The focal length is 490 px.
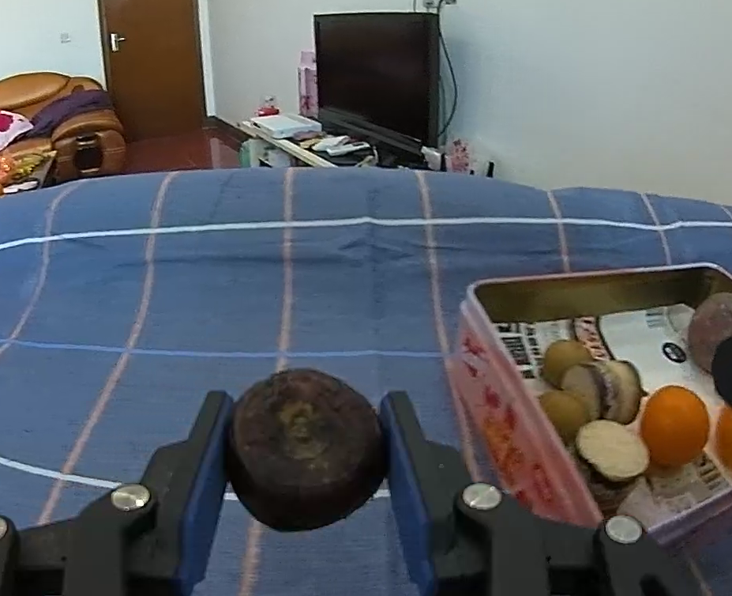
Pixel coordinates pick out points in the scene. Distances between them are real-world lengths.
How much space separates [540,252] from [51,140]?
126.08 inches

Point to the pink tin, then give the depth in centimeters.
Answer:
[510, 439], 18.1 centimeters

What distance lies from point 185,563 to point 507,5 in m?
1.533

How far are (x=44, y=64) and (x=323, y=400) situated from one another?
14.119ft

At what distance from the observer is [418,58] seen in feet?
4.629

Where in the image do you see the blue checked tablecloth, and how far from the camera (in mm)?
(242, 281), 286 mm

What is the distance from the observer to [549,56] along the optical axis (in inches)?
45.59

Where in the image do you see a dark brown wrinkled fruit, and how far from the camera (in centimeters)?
(305, 455), 9.7 centimeters

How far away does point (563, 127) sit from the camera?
1205 mm

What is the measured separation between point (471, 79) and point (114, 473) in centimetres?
155.4

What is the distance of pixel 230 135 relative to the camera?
3.577 metres

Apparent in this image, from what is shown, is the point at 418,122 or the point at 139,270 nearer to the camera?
the point at 139,270

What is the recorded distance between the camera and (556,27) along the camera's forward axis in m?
1.102

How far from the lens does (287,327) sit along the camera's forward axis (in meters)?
0.270

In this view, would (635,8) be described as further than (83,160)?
No

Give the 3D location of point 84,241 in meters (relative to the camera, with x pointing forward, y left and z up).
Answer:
(0.292, 0.194, 0.039)

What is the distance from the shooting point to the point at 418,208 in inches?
12.00

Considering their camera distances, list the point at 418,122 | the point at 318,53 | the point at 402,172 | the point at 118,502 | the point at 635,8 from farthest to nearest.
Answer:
the point at 318,53 > the point at 418,122 > the point at 635,8 > the point at 402,172 > the point at 118,502

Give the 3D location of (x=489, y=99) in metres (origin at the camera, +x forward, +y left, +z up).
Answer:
(1.403, -0.405, 0.618)

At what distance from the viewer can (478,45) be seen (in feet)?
4.469
